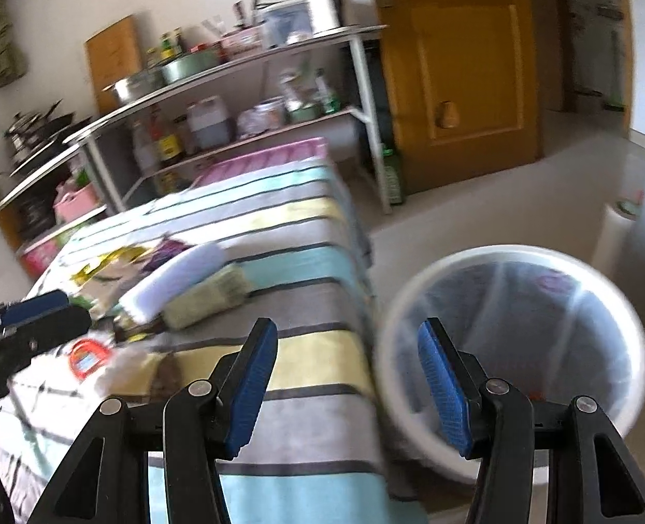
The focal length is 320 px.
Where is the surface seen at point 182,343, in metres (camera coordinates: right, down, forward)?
(-0.118, 0.069, 0.244)

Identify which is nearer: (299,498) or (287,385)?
(299,498)

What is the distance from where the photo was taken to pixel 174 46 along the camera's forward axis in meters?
1.032

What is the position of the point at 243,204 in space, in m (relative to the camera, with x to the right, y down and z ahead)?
(-0.109, -0.077, 0.423)

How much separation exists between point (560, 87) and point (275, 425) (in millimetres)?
2975

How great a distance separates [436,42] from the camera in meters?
0.940

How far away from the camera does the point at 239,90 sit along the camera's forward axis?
1.243 m

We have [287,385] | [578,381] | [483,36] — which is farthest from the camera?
[483,36]

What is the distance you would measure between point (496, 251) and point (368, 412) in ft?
0.702

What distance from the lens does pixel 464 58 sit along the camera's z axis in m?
0.984

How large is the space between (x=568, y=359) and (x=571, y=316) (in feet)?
0.182

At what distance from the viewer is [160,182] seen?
1.320 m

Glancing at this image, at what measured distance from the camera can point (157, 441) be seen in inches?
2.60

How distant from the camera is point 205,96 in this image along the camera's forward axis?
1205 mm

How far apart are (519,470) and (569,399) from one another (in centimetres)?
34.5

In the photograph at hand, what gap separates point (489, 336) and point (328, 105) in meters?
1.155

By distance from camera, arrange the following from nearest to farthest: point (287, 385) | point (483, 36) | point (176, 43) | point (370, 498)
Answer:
point (370, 498) → point (287, 385) → point (483, 36) → point (176, 43)

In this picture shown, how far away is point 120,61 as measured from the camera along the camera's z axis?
998 millimetres

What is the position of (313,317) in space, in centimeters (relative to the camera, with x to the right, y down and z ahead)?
(-0.7, 4.1, 23.5)

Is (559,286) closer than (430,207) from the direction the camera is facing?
Yes

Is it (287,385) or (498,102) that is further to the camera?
(498,102)

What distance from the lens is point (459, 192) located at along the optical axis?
1248 millimetres

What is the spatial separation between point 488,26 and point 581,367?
1.307 m
